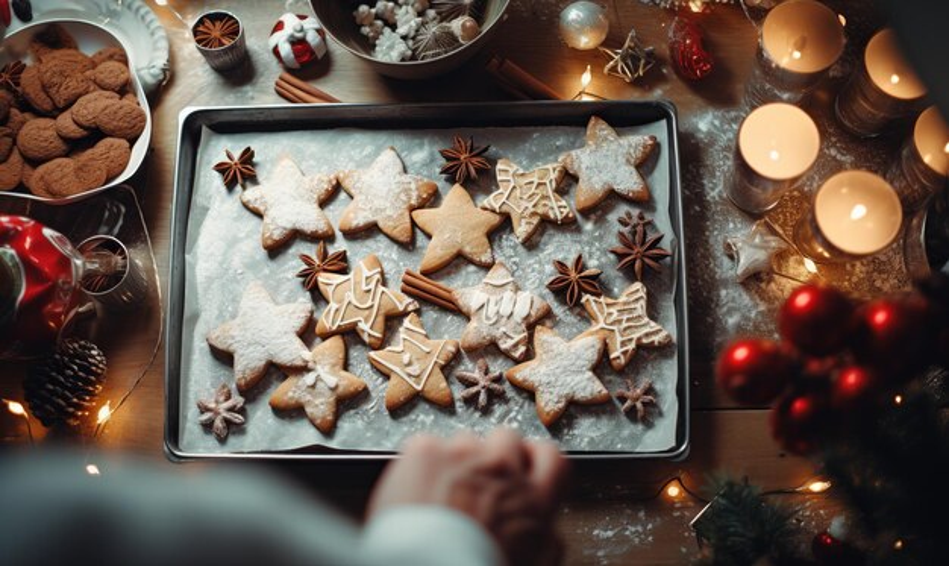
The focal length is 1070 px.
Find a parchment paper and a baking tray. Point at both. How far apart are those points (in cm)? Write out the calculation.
Parchment paper: at (366, 418), depth: about 79.5 cm
Baking tray: at (407, 123), depth: about 86.7 cm
Difference across the image: about 23.1 cm
Depth difference = 86.7 - 79.5 = 7.2 cm
Distance = sqrt(difference across the image^2 + depth difference^2) = sqrt(23.1^2 + 7.2^2) = 24.2 cm
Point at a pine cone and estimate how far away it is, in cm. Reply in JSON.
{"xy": [65, 383], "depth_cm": 78.5}
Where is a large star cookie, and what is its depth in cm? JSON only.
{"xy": [263, 336], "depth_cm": 80.4}
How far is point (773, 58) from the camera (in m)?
0.823
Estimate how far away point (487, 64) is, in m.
0.871
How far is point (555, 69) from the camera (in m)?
0.889
